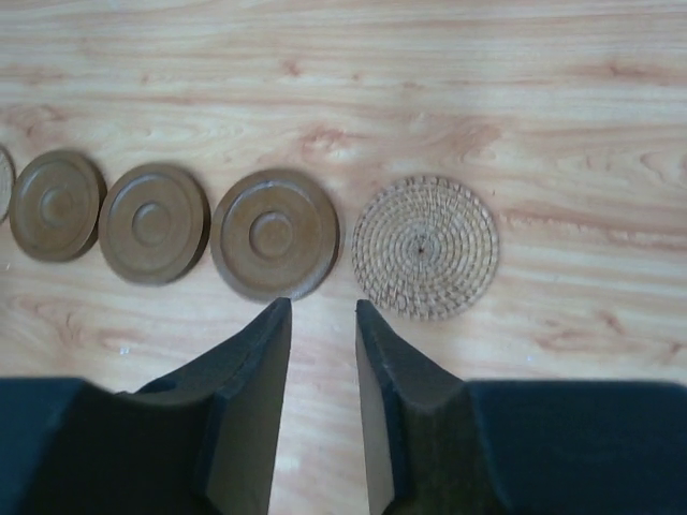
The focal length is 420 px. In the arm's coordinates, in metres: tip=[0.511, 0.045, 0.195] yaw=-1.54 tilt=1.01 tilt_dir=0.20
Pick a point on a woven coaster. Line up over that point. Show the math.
Woven coaster: at (425, 236)
Going straight down, the gripper lands at: (389, 308)
Error right in the picture: about 0.029 m
Error up in the picture: about 0.052 m
Picture right, in the arm's axes = (cos(yaw), sin(yaw)) = (cos(-1.54), sin(-1.54)) = (0.031, -1.000)
Picture up, in the arm's axes = (-sin(yaw), cos(yaw)) = (1.000, 0.031)
Move = error right * picture right + error up * picture up = 0.029 * (0.031, -1.000) + 0.052 * (1.000, 0.031) = (0.053, -0.027) m
Target = tip + move = (0.511, 0.045) + (0.053, -0.027) = (0.564, 0.018) m
Distance to move = sqrt(0.053^2 + (-0.027)^2) = 0.059 m
Already lined up (within 0.02 m)? 0.059 >= 0.02, so no
